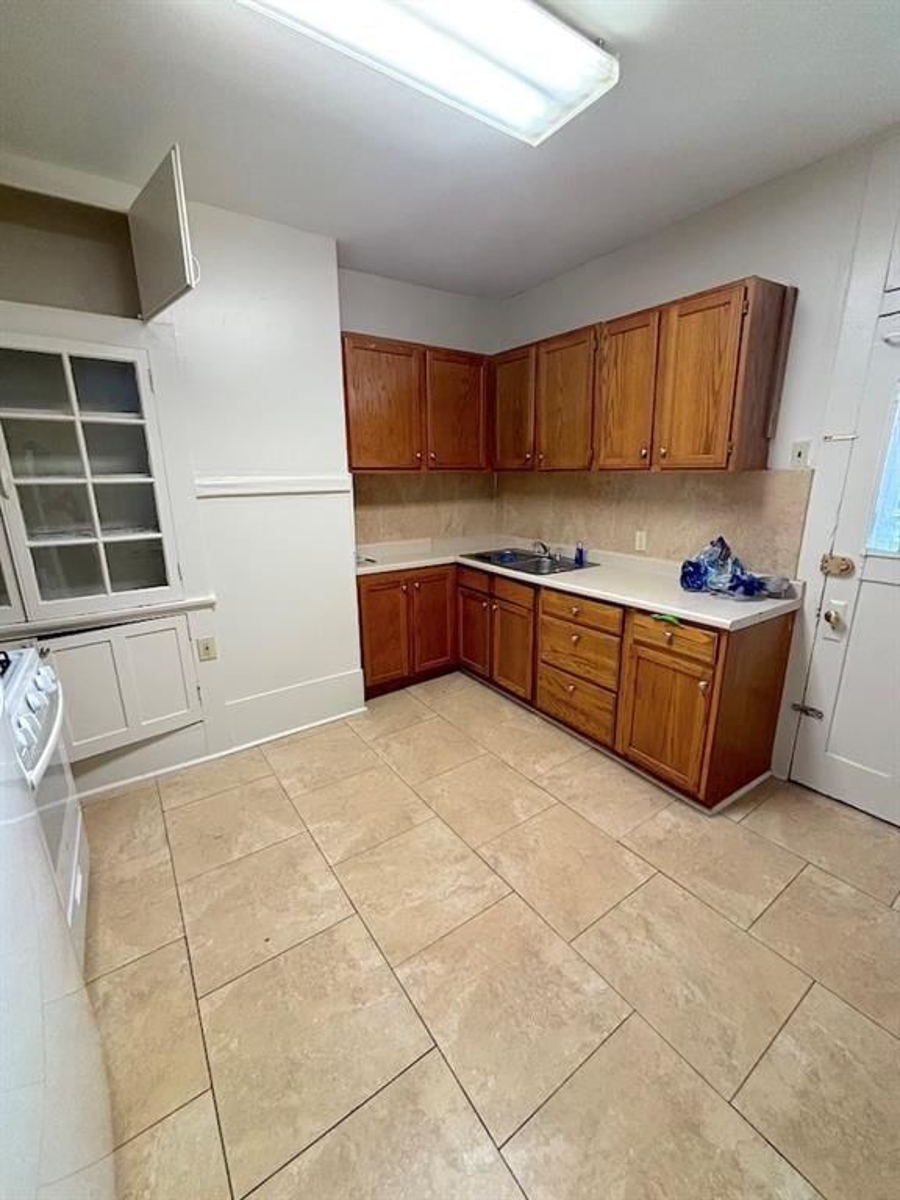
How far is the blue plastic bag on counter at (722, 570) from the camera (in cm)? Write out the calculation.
Edges: (679, 581), (764, 582)
Real size ≈ 39.9 cm
Size in the image = sqrt((764 - 679)^2 + (582 - 581)^2) = 85 px
Focal length ≈ 500 px
Distance from the camera = focal length * real size / size in the image = 500 * 39.9 / 85 = 234.7 cm
